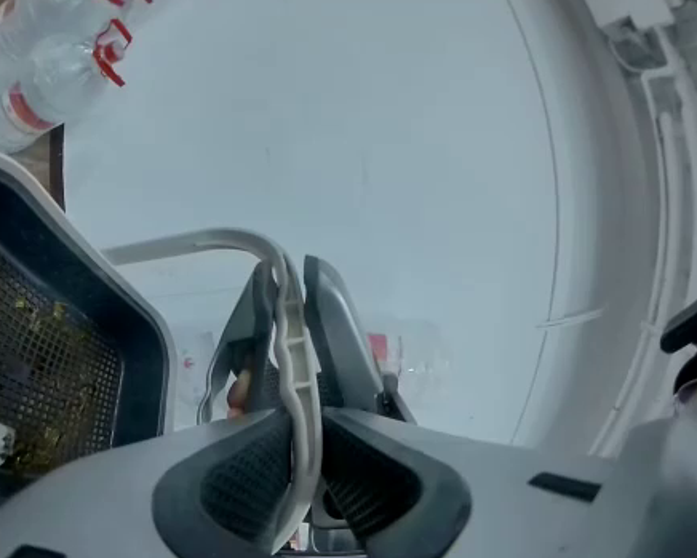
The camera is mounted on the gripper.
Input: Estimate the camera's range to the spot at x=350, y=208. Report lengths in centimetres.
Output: Looks like 40.4cm.
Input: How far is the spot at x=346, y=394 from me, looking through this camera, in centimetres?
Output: That's 11.4cm.
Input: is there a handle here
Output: yes
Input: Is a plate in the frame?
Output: no
